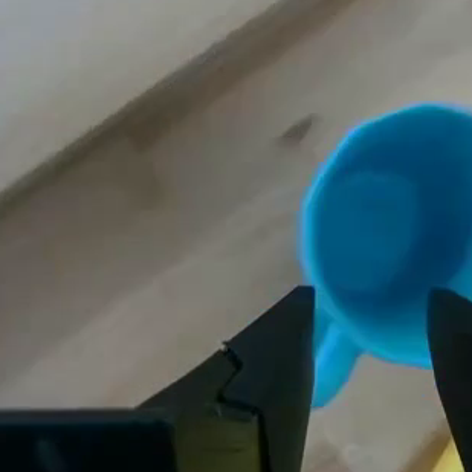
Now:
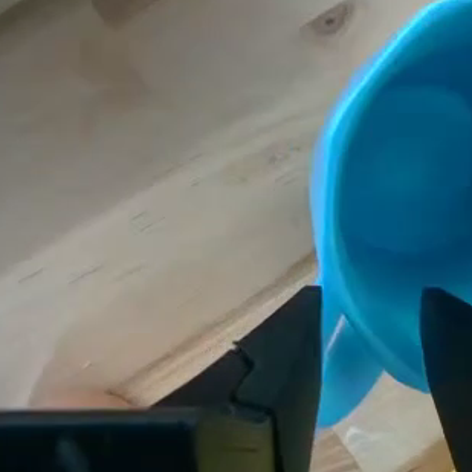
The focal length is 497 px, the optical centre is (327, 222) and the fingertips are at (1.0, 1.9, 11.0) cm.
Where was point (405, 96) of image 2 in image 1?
[358, 178]
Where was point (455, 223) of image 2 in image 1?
[404, 267]
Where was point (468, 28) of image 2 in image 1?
[386, 136]
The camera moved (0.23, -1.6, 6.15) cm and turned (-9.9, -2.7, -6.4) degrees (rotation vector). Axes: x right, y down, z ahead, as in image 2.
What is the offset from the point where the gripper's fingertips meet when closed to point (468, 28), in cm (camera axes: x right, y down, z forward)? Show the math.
In image 1: (386, 136)
Lens distortion: small
Without the rotation = (386, 136) rotated by (9.9, 2.7, 6.4) degrees = (428, 52)
Parallax in x = 428 − 468 = -40 px
Pixels from centre = 428 − 327 = 101 px
Depth = (focal length × move right − pixels from centre × move ahead) ÷ parallax = (497 × 0.23 − 101 × 6.15) ÷ (-40) = (114.31 − 621.15) ÷ (-40) = -506.84 ÷ (-40) = 12.7 cm
Right of the camera = (x − centre x) × depth ÷ focal length = (468 − 327) × 12.7 ÷ 497 = 3.6 cm
Down from the camera = (y − centre y) × depth ÷ focal length = (28 − 222) × 12.7 ÷ 497 = -5.0 cm
From the fingertips = (right, down, depth) − fingertips = (3.6, -5.0, 12.7) − (1.0, 1.9, 11.0) = (2.6, -6.9, 1.7) cm
Would closing now pinch that exact spot? no
